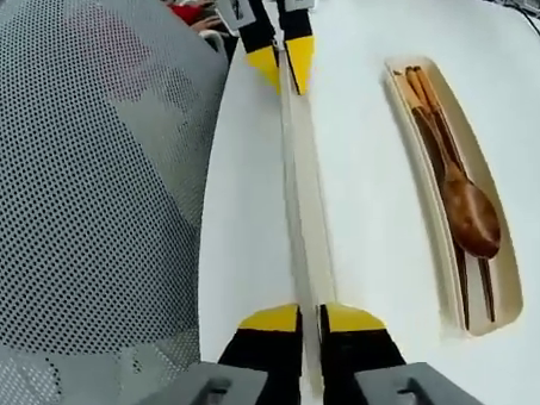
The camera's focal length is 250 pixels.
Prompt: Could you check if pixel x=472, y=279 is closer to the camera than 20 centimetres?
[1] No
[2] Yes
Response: 2

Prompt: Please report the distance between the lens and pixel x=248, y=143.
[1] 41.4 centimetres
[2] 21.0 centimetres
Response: 2

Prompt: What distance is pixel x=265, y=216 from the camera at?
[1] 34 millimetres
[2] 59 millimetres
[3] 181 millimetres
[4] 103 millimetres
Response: 3

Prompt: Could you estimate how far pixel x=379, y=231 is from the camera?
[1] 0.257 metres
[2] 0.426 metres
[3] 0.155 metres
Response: 3

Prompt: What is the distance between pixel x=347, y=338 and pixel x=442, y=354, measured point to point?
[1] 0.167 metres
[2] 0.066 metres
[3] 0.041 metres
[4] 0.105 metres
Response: 4

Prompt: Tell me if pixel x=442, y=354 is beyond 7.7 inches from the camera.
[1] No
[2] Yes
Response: 1

